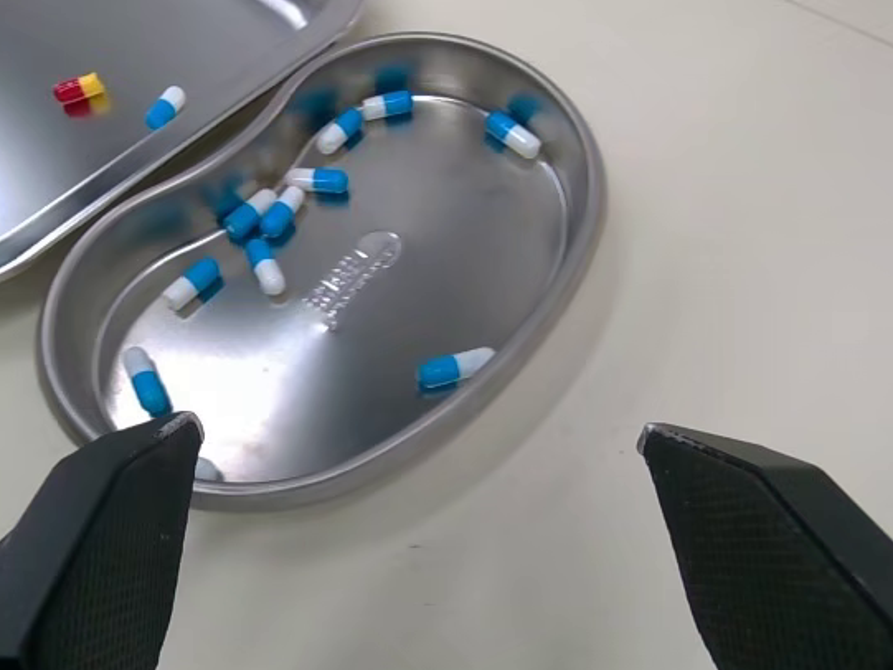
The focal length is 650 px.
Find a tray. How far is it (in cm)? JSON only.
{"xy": [471, 235], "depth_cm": 20.8}
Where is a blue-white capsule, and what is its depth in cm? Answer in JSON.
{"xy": [395, 103], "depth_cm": 22.5}
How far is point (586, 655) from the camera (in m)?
0.149
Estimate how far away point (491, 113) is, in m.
0.226
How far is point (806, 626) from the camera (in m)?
0.066
